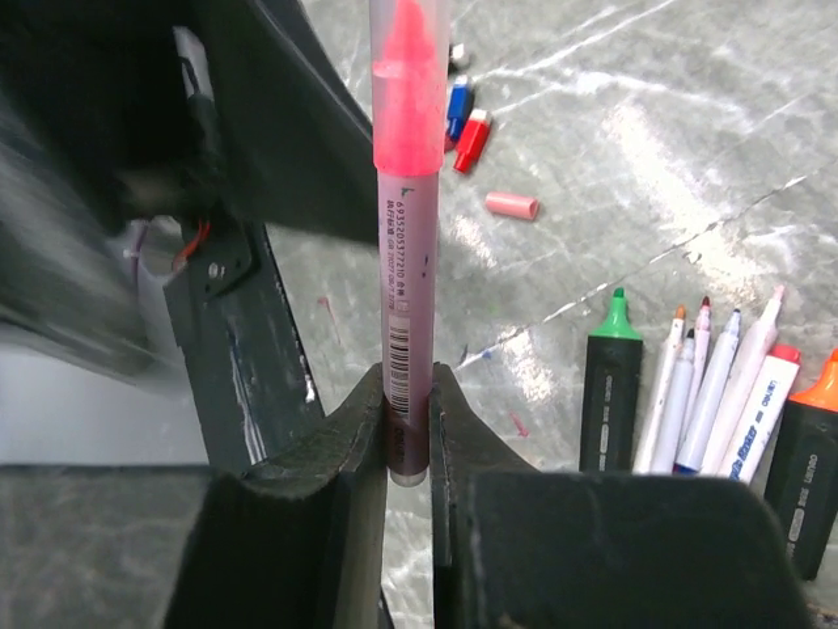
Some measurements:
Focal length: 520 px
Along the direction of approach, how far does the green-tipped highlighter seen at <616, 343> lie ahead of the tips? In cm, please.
7
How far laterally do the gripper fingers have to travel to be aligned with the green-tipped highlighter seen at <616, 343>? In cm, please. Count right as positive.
10
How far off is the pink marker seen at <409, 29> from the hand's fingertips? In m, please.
0.09
